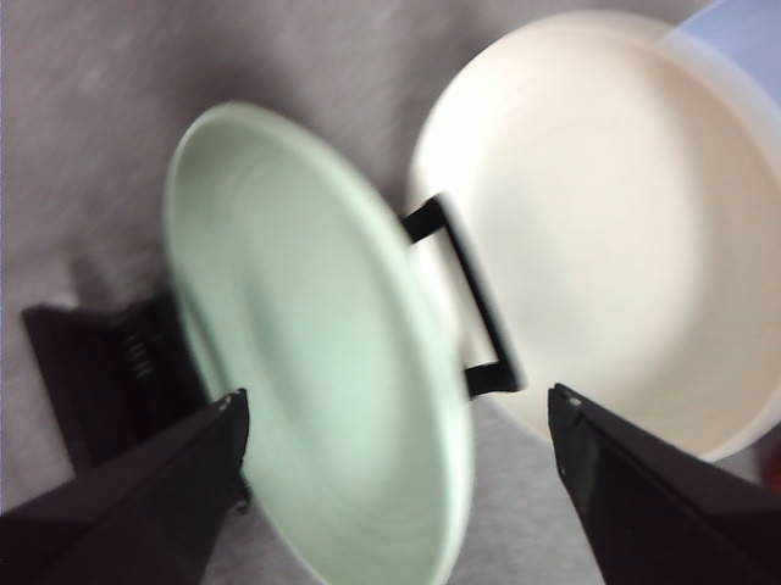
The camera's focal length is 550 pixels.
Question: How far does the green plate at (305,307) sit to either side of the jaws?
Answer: About 3.8 cm left, I think.

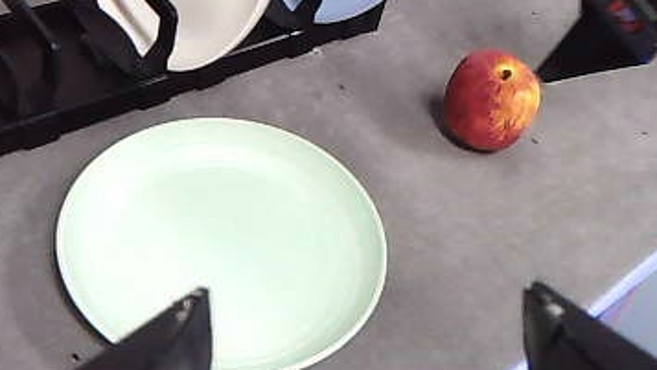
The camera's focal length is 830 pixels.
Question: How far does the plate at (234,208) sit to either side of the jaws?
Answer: About 8.9 cm left, I think.

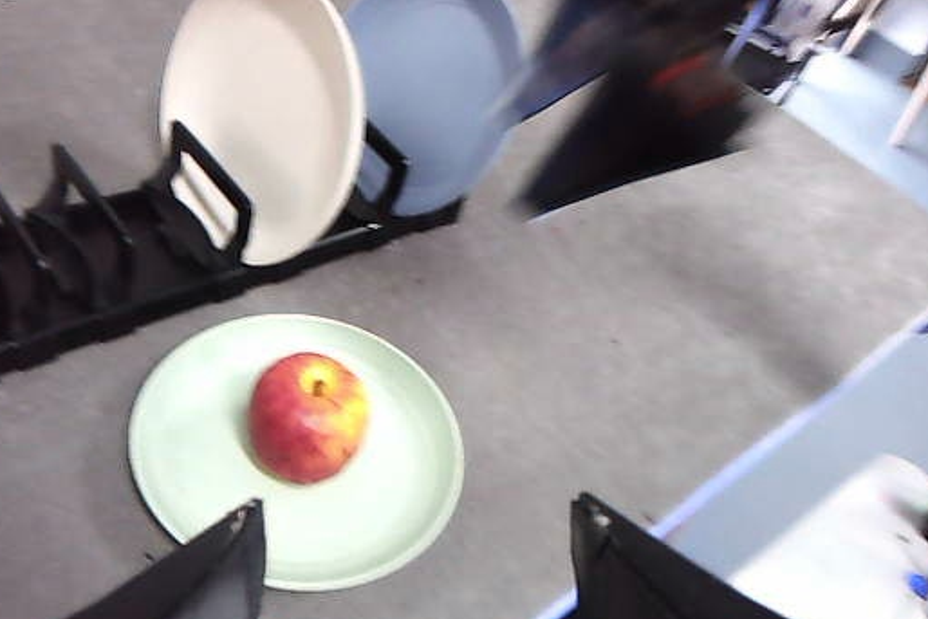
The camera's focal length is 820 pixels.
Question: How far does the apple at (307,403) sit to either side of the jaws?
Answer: About 6.3 cm left, I think.

